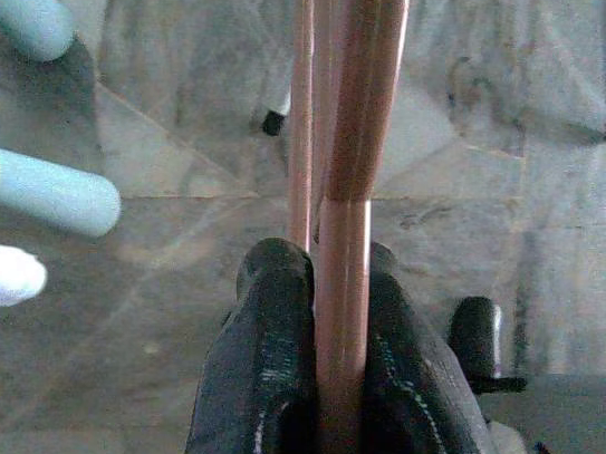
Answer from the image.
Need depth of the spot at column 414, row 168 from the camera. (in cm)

65.1

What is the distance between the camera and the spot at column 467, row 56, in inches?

26.3

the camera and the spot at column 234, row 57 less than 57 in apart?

Yes

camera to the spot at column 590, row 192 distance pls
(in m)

0.682

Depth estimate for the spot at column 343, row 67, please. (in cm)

5.5

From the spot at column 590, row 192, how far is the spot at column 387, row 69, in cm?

75.3

